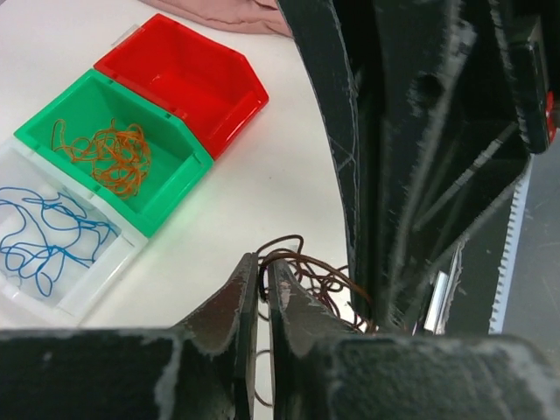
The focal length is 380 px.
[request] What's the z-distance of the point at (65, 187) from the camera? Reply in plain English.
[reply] Along the camera's viewing axis, the point at (65, 187) is 15.4 in out.
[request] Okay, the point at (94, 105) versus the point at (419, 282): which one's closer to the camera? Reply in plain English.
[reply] In the comparison between the point at (94, 105) and the point at (419, 282), the closer to the camera is the point at (419, 282).
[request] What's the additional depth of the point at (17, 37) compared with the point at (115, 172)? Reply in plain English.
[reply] The depth of the point at (17, 37) minus the depth of the point at (115, 172) comes out to 3.9 in.
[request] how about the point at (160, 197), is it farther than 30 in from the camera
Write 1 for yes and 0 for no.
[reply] 0
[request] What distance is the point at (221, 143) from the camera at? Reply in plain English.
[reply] The camera's distance to the point at (221, 143) comes out to 18.1 in.
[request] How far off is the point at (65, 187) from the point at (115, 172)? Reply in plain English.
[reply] As the crow flies, the point at (115, 172) to the point at (65, 187) is 3.3 in.
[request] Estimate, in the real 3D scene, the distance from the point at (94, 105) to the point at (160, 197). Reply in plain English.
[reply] The 3D distance between the point at (94, 105) and the point at (160, 197) comes to 6.3 in.
